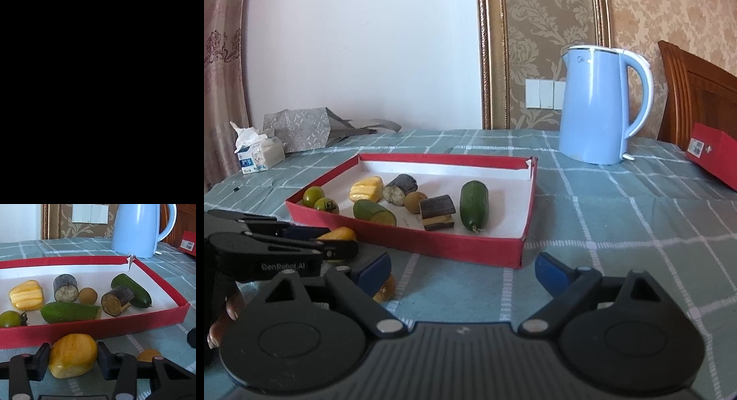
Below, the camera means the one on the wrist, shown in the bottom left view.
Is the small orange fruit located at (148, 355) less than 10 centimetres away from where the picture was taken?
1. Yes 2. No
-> 2
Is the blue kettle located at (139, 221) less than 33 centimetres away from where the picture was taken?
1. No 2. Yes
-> 1
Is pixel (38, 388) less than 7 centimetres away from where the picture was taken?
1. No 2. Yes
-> 1
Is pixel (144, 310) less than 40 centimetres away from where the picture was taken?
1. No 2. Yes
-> 2
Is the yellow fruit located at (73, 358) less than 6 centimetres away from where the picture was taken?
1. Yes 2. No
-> 2
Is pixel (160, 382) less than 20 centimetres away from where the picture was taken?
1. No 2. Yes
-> 2
